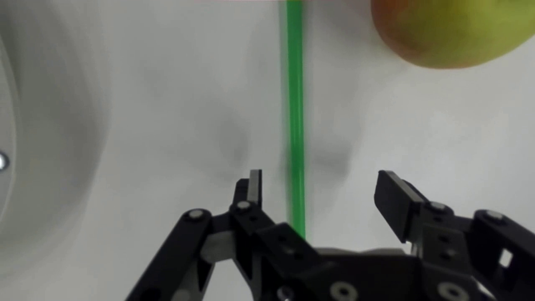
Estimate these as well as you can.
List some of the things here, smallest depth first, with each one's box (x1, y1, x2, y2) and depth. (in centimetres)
1. white bowl: [0, 1, 108, 279]; 15.8 cm
2. green straw: [286, 0, 306, 238]; 16.9 cm

